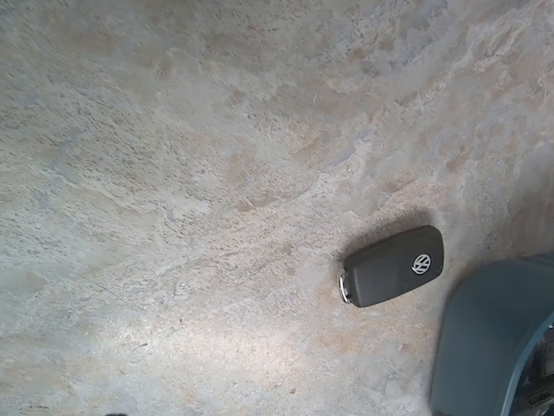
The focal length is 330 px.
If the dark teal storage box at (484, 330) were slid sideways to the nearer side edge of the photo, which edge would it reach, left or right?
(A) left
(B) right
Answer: B
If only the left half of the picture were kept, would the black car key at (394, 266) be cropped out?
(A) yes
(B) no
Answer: A
